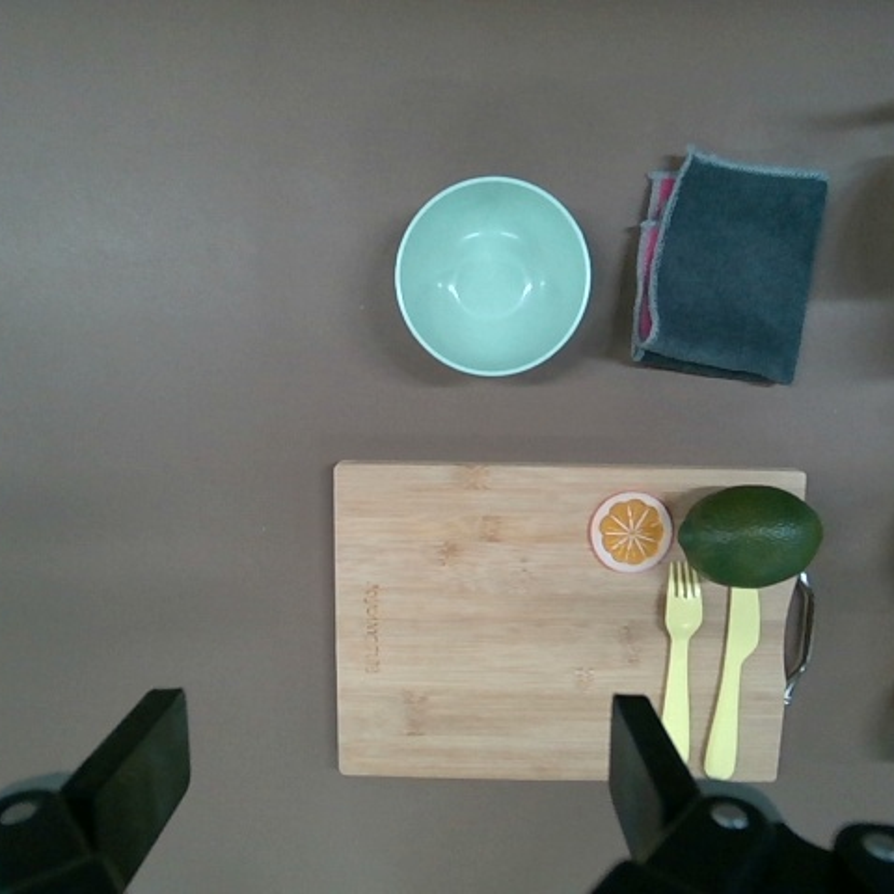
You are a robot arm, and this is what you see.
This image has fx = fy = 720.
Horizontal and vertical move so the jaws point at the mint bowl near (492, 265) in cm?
right 4.0 cm / up 14.5 cm
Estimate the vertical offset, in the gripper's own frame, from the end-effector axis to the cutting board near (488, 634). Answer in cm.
down 11.4 cm
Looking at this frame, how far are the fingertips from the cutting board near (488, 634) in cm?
roughly 36.6 cm
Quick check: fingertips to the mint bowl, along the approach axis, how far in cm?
roughly 33.4 cm
